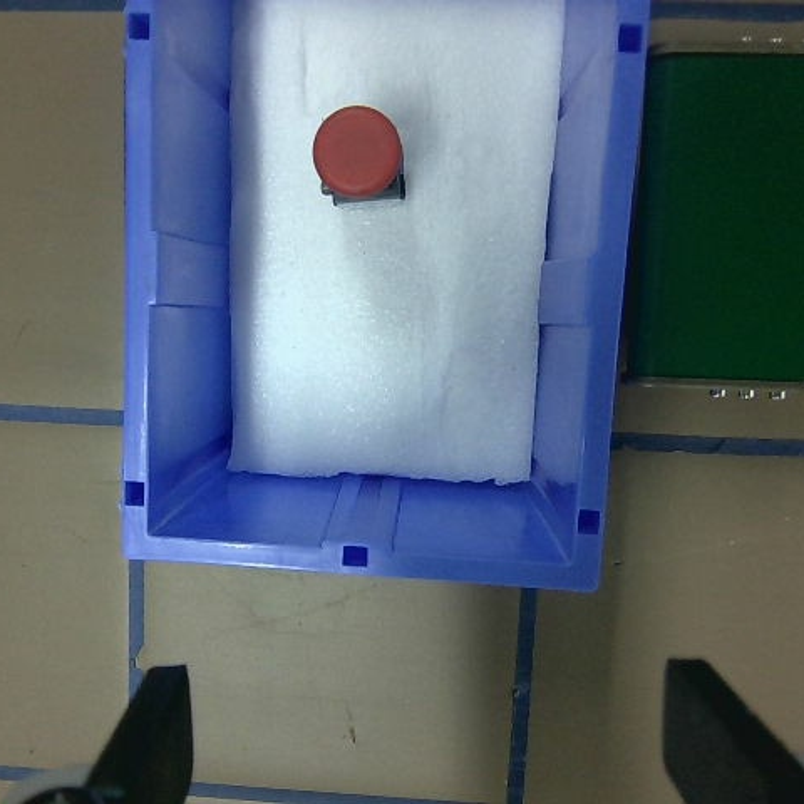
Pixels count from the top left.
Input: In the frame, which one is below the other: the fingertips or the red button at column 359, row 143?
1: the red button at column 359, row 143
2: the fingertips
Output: 2
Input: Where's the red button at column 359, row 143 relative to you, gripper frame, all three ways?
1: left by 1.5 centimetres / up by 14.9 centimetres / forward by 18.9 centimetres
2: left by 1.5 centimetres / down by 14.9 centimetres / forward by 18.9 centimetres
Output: 1
